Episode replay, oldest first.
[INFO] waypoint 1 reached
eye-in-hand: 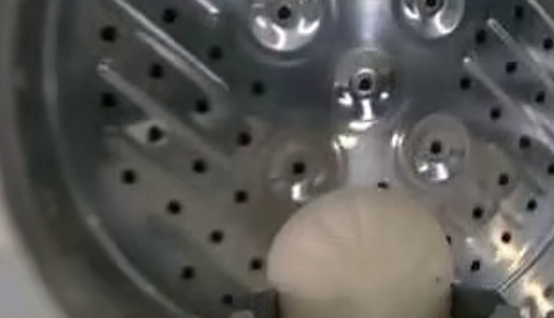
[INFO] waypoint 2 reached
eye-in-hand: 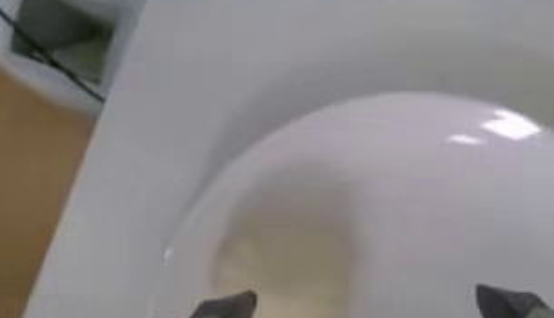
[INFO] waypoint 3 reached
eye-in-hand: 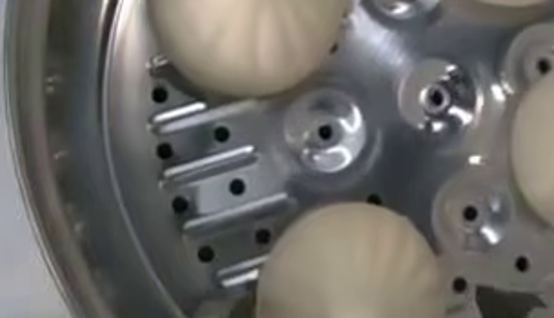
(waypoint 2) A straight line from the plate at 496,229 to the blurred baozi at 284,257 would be 0.13 m long.
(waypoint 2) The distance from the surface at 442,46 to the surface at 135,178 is 0.21 m.
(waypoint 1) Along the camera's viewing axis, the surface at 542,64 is 0.30 m out.
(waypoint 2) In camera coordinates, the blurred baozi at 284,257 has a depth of 0.36 m.
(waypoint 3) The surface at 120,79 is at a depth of 0.25 m.
